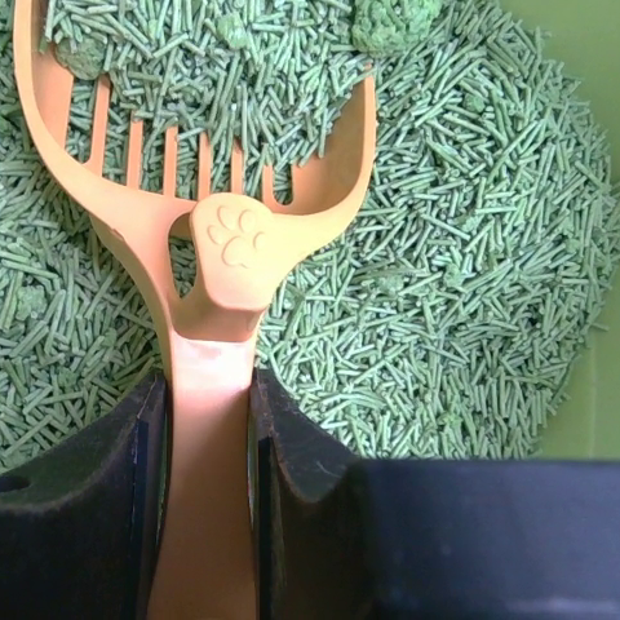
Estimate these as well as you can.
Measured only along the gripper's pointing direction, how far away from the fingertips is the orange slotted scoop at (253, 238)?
1.1 centimetres
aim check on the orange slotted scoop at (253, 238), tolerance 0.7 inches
nope
